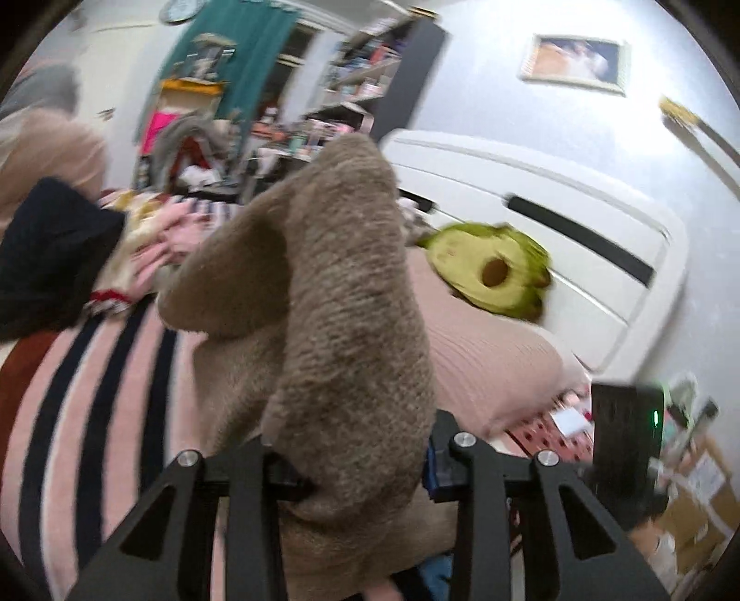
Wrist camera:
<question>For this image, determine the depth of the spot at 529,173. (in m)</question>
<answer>0.737 m.</answer>
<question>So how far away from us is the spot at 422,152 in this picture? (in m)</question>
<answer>The spot at 422,152 sits about 1.138 m away.</answer>
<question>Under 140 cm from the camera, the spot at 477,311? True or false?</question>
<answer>true</answer>
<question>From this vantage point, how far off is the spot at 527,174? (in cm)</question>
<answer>I'd estimate 74.2 cm.</answer>
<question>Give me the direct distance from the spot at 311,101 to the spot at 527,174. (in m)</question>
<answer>Around 2.546 m.</answer>
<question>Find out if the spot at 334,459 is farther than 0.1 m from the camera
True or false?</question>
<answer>false</answer>
